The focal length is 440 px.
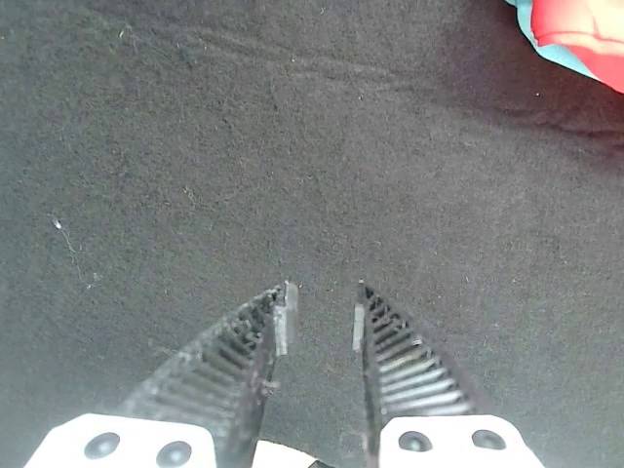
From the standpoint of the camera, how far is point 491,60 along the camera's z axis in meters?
0.207

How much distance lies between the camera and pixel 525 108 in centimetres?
21.1

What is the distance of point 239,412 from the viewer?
87mm

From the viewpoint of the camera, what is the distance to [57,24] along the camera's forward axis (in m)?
0.209

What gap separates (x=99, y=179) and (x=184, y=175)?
4.3 centimetres

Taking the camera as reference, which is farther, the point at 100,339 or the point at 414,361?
the point at 100,339

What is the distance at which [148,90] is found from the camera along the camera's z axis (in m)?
0.214

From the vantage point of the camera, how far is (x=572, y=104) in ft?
0.688

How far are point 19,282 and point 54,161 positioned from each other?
2.72 inches

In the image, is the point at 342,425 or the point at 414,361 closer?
the point at 414,361

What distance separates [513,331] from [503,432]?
175 mm

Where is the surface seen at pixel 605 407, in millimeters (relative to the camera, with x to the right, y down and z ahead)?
(164, 99, 243)

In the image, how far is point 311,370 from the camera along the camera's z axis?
0.243 meters

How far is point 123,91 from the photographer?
0.214 m

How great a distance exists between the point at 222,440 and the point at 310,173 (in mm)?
156

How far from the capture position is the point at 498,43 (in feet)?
0.673

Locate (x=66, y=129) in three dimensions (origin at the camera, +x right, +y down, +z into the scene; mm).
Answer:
(-119, -49, 220)

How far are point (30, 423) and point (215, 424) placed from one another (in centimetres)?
23.7

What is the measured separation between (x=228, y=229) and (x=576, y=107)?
17.8 centimetres

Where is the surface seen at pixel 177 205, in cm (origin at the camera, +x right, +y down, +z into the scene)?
(-6.6, -1.2, 22.6)
